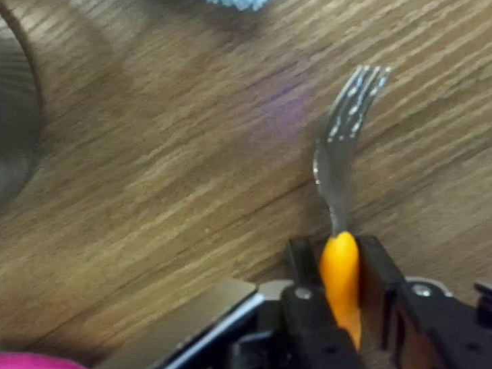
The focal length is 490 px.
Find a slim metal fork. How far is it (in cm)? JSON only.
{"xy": [337, 143], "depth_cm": 16.6}
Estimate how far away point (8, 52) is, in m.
0.148
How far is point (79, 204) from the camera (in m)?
0.179
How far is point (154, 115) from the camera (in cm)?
17.0
